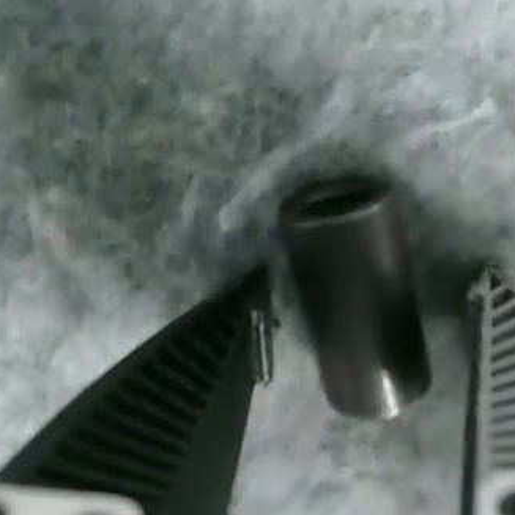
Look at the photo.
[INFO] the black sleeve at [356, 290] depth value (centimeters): 10.1
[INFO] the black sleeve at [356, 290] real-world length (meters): 0.035
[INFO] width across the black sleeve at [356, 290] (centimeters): 1.7
